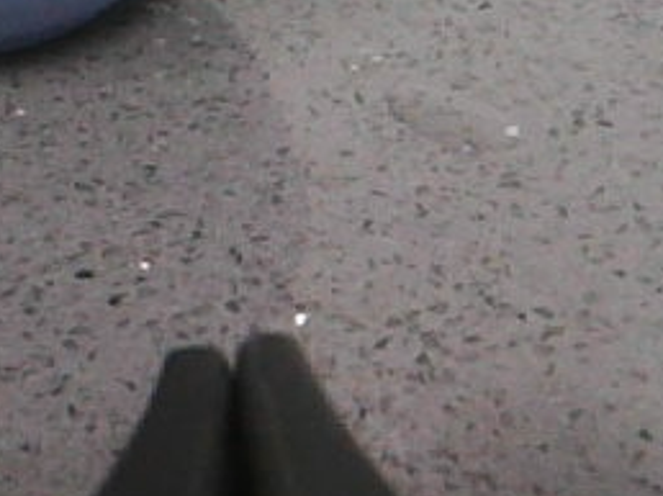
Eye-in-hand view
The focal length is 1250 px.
Who's farther from the camera here, the point at 474,65 or the point at 55,232? Reply in plain English.
Comparing how far the point at 474,65 and the point at 55,232 are from the camera, the farther is the point at 474,65.

Who's farther from the camera here, the speckled counter at pixel 561,145 or the point at 379,489? Reply in plain English.
Comparing how far the speckled counter at pixel 561,145 and the point at 379,489 are from the camera, the farther is the speckled counter at pixel 561,145.

Who's farther from the camera here, the point at 109,119 or the point at 610,433? Reply in plain English.
Comparing how far the point at 109,119 and the point at 610,433 are from the camera, the farther is the point at 109,119.

Along the viewing direction, how far away is the point at 75,319? Reply in plain English.
The point at 75,319 appears at a camera distance of 197 millimetres.

Find the real distance, not the image one, between the speckled counter at pixel 561,145 and the point at 55,232. Reply in plain English.
distance from the speckled counter at pixel 561,145 to the point at 55,232 is roughly 92 millimetres

